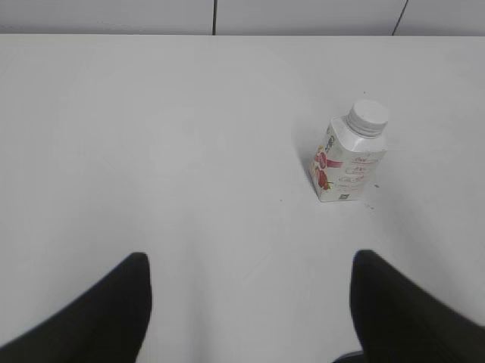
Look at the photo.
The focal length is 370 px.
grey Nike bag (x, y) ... grey Nike bag not visible
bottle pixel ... <348, 160>
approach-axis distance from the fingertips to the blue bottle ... blue bottle not found
